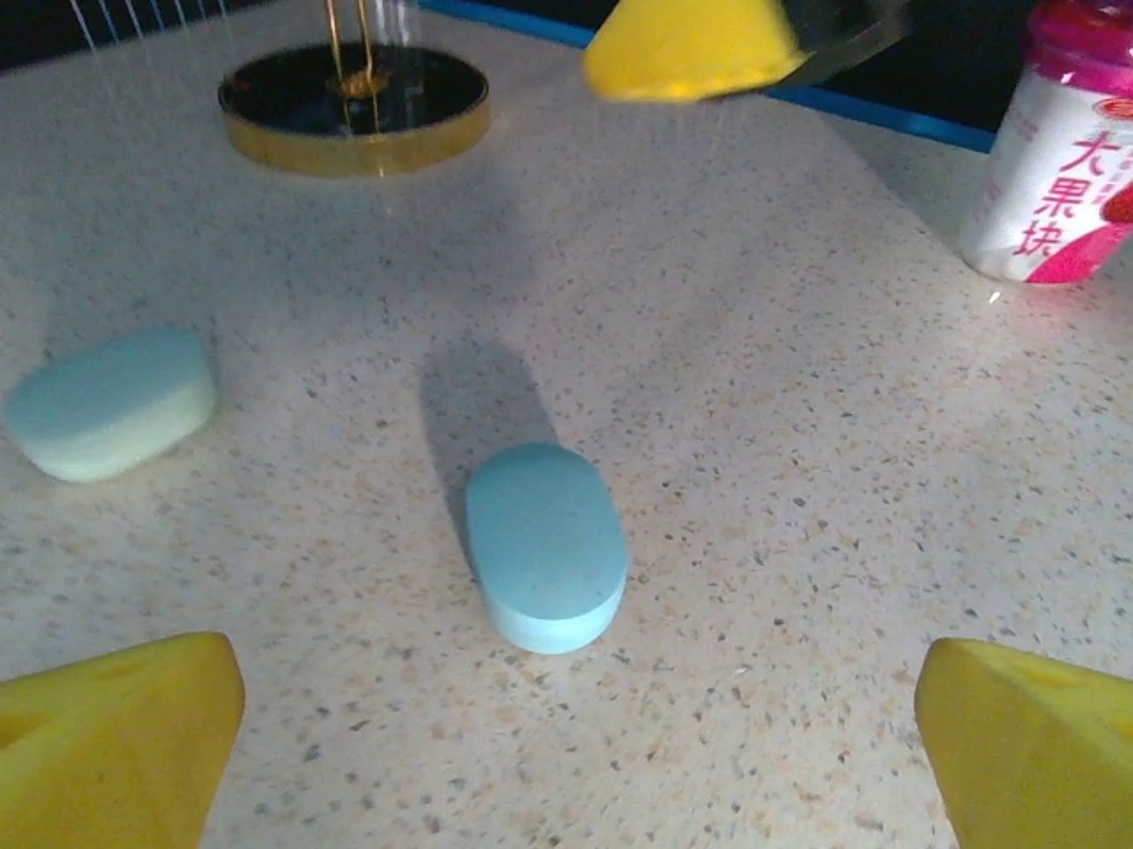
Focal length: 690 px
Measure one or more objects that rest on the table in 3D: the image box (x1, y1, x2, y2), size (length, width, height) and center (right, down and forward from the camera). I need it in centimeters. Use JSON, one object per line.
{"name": "blue oval soap", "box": [466, 444, 630, 654], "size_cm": [5.6, 3.8, 2.7], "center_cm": [-0.6, 3.6, 19.1]}

